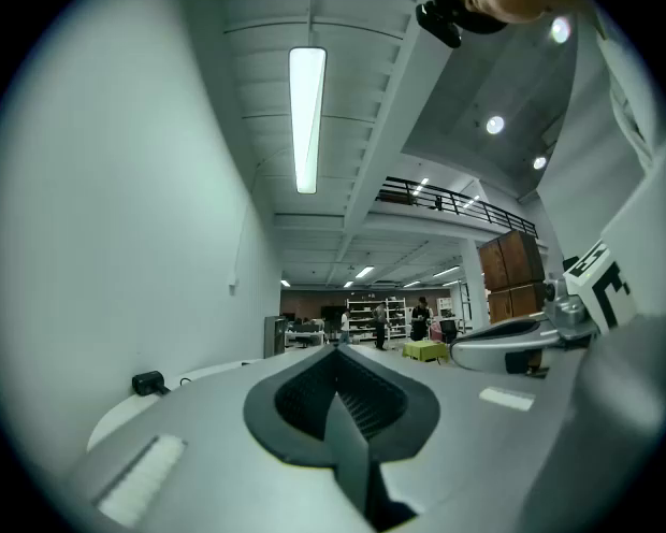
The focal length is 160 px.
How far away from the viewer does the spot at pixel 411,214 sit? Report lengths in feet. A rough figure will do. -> 8
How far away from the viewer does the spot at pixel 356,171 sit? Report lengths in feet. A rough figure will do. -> 5
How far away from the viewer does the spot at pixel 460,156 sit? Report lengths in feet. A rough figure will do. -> 10
